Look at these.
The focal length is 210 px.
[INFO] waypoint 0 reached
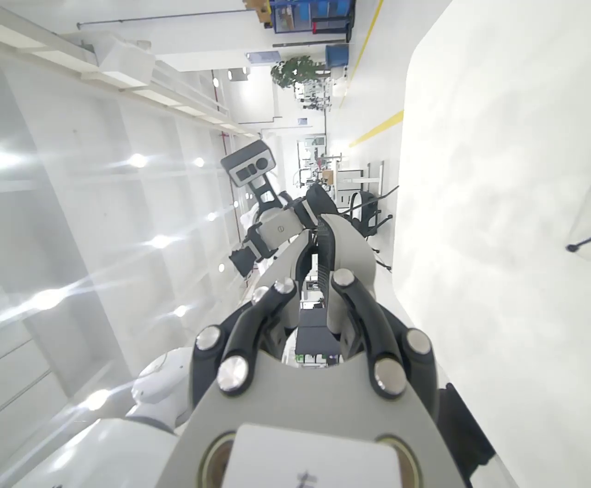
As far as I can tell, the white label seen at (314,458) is 1.8 in from the camera.
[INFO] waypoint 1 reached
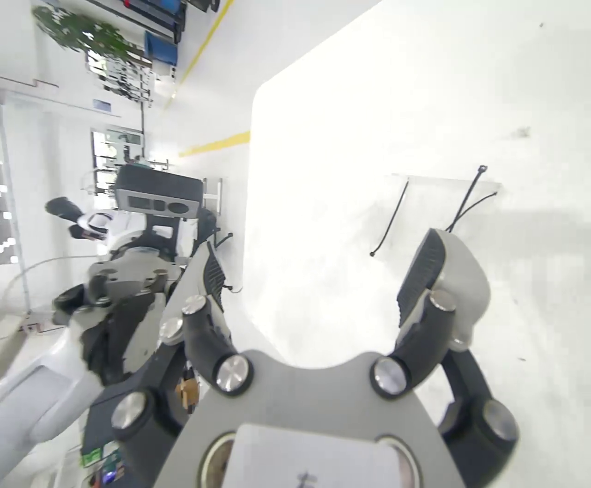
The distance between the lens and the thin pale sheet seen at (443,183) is 8.3 in.
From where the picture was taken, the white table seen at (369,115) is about 10.8 in away.
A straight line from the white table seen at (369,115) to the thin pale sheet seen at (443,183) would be 5.3 in long.
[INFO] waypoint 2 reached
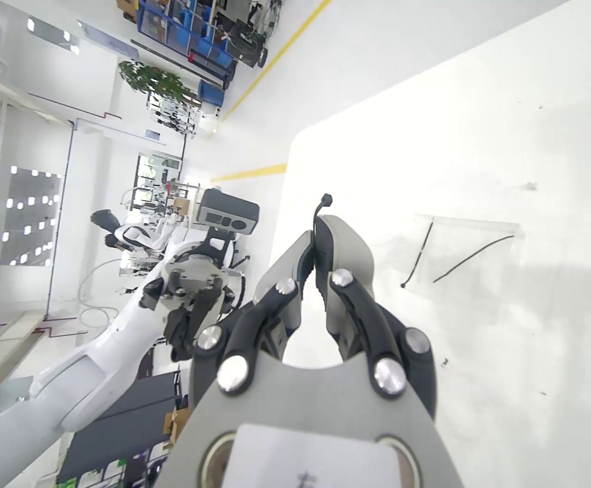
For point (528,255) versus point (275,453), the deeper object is point (528,255).
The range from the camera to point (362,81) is 55.2 in.
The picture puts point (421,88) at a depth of 12.3 in.
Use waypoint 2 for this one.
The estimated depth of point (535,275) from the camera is 7.6 in.
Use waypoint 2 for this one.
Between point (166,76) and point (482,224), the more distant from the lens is point (166,76).
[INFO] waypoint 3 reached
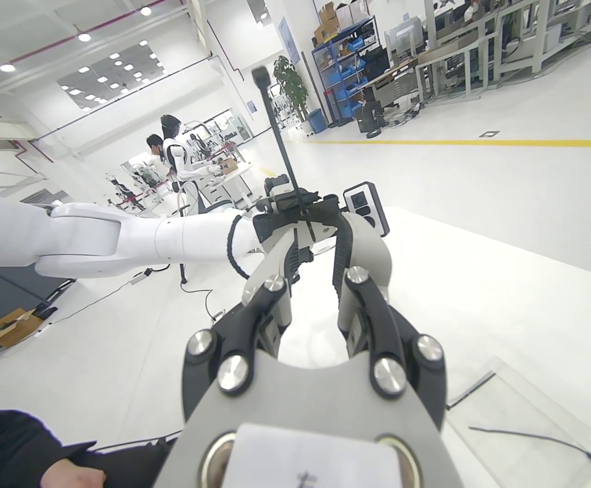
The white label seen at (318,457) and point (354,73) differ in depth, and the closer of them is the white label seen at (318,457).
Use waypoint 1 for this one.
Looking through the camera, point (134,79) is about 179.8 in away.
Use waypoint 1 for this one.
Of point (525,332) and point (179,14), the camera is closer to point (525,332).
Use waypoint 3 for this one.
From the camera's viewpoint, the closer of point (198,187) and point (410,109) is point (198,187).
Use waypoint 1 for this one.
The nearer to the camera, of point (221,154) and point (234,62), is point (234,62).
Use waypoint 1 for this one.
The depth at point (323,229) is 13.4 in.
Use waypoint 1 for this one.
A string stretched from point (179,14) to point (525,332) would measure 216.7 in.
